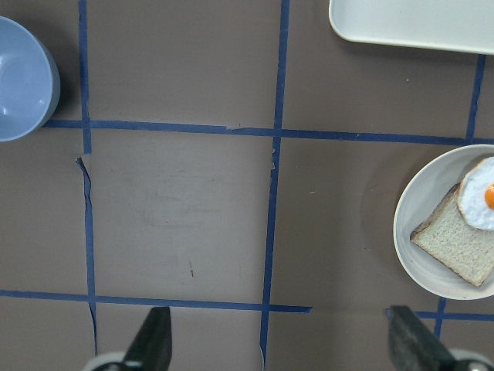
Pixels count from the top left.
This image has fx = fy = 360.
Up or down in image to aim the jaws at the fried egg near [475, 196] - up
the bread near [464, 247] depth (from camera) - 45 cm
the fried egg near [475, 196] lateral offset from jaws - 26 cm right
